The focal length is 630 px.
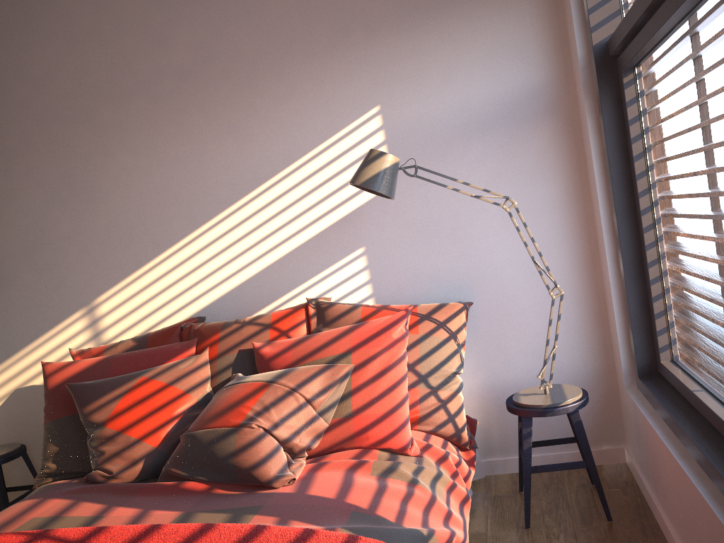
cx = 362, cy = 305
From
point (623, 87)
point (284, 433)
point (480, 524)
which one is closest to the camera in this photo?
point (284, 433)

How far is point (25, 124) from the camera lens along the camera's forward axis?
3.36 m

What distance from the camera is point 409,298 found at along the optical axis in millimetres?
3071

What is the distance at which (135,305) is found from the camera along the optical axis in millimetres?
3385

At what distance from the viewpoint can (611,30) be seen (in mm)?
2488

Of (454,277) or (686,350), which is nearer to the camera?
(686,350)

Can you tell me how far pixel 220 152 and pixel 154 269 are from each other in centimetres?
72

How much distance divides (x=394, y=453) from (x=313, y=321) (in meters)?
0.83

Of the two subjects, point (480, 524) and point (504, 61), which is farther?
point (504, 61)

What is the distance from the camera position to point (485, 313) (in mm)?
3006

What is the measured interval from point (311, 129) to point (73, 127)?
1.30 metres

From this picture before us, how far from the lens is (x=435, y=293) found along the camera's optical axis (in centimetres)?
304

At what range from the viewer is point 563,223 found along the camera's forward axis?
2873mm

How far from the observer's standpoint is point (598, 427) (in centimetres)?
298

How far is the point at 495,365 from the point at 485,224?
0.68 metres

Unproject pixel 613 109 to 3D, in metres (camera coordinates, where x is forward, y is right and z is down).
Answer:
(2.53, 1.02, -0.79)

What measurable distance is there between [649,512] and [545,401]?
0.60 meters

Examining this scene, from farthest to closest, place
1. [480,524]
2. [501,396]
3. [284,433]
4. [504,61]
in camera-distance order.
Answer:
[501,396] → [504,61] → [480,524] → [284,433]

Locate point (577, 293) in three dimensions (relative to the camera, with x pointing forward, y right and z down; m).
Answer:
(2.91, 1.00, -0.06)

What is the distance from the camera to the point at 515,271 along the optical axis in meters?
2.95

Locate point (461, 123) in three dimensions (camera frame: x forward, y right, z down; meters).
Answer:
(2.90, 0.46, -0.84)

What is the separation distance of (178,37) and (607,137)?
6.87 feet

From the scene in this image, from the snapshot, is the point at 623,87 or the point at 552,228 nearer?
the point at 623,87
